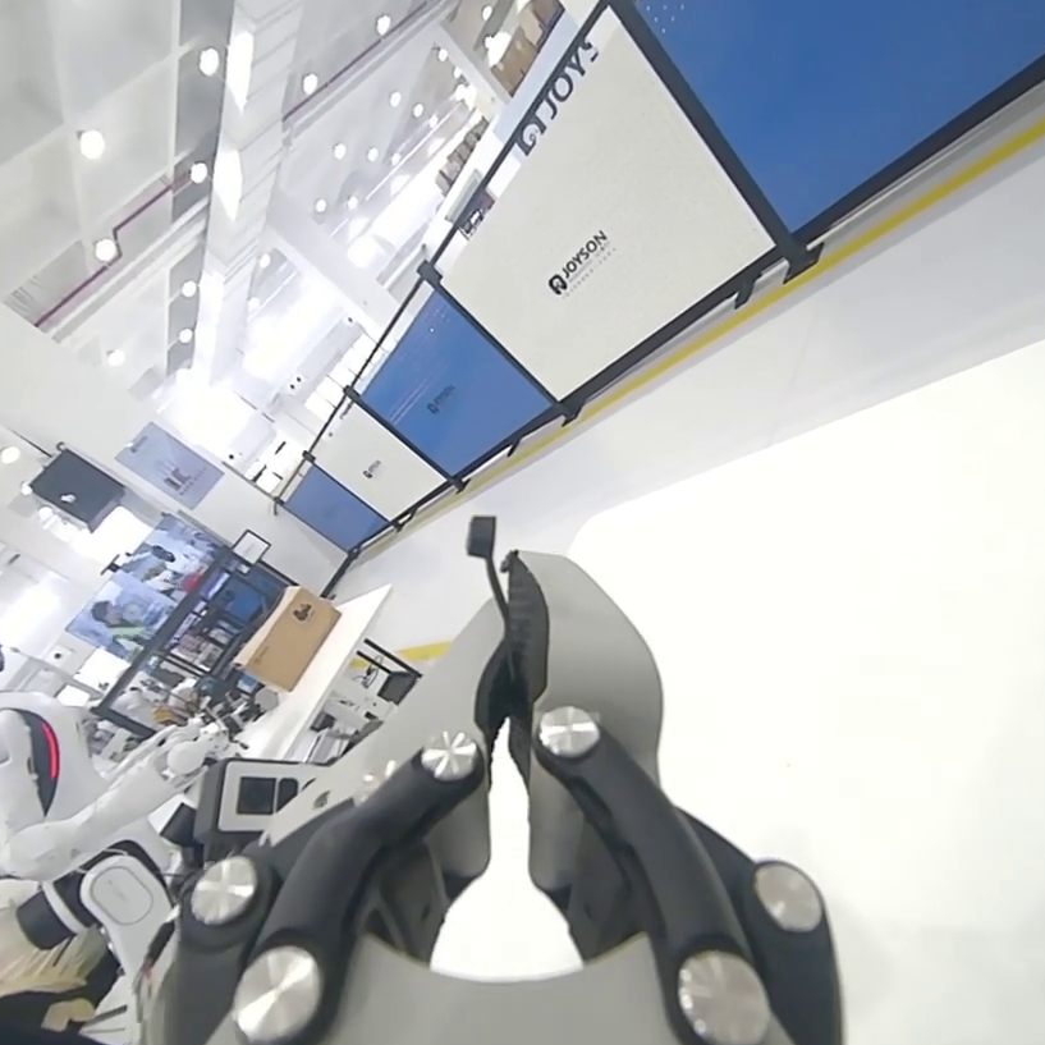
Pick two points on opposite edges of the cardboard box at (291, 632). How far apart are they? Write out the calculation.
Actual size ≈ 30.6 cm
Edges: (261, 680), (315, 595)
Apparent size = √((315 − 261)² + (680 − 595)²) = 101 px
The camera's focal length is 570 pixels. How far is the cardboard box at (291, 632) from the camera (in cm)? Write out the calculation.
Distance = focal length × actual size ÷ apparent size = 570 × 30.6 ÷ 101 = 172.7 cm
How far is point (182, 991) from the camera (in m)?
0.06
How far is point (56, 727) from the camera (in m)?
1.06
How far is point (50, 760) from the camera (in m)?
1.02
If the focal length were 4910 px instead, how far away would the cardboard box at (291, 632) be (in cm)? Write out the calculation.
Distance = focal length × actual size ÷ apparent size = 4910 × 30.6 ÷ 101 = 1487.6 cm
